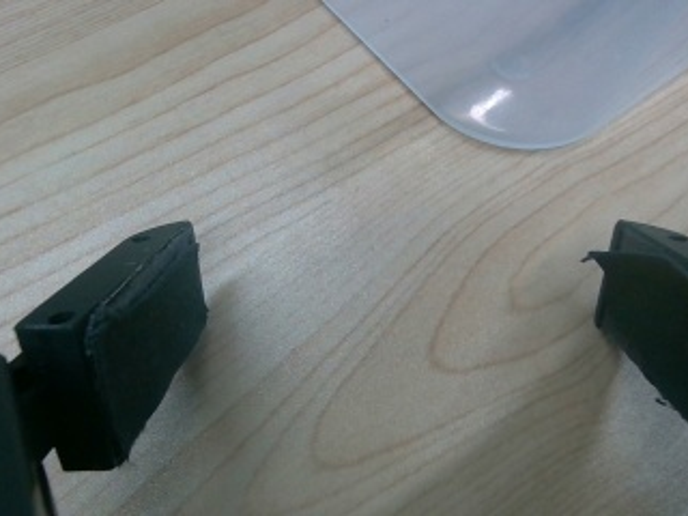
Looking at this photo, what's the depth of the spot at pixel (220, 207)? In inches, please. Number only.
4.4
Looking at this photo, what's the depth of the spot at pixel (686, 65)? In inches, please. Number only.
4.9
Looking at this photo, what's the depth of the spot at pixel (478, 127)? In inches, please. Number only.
4.6
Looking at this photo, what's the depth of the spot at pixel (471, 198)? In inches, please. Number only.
4.3
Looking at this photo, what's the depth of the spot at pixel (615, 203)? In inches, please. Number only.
4.3
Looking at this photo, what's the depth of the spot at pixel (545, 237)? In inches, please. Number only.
4.1
